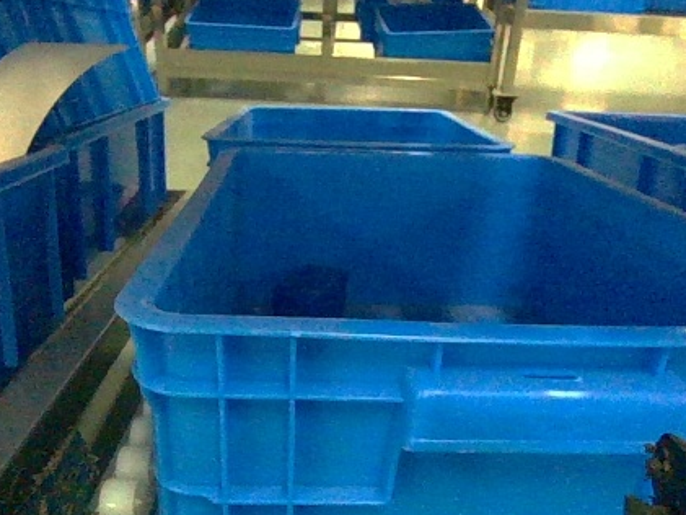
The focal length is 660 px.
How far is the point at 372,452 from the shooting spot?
25.2 cm

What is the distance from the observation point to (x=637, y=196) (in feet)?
1.593

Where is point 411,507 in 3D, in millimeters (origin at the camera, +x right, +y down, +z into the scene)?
(28, 103, 265)

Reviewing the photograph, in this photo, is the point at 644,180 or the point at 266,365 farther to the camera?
the point at 644,180

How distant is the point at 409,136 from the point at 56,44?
22.56 inches

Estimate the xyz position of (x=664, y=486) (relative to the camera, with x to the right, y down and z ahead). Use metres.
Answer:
(0.047, 0.033, 0.095)

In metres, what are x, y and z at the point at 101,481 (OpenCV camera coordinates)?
(-0.154, 0.144, 0.406)

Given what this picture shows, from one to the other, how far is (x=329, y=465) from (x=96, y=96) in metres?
0.639

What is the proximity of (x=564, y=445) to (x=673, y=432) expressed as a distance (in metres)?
0.040

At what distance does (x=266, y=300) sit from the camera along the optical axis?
2.158 feet

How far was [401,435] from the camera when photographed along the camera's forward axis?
243 mm

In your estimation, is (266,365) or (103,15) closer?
(266,365)

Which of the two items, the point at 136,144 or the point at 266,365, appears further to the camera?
the point at 136,144

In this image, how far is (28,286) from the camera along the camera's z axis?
537 mm

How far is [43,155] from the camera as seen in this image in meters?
0.543

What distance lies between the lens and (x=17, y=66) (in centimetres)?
59.3

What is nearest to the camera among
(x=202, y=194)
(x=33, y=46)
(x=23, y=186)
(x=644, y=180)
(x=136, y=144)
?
(x=202, y=194)

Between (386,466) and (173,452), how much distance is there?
0.276 ft

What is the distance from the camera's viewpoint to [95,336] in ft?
1.758

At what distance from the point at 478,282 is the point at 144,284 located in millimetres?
465

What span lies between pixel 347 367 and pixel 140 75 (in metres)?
0.833

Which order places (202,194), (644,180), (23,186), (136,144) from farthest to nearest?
(136,144) → (644,180) → (23,186) → (202,194)

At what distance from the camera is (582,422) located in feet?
0.770
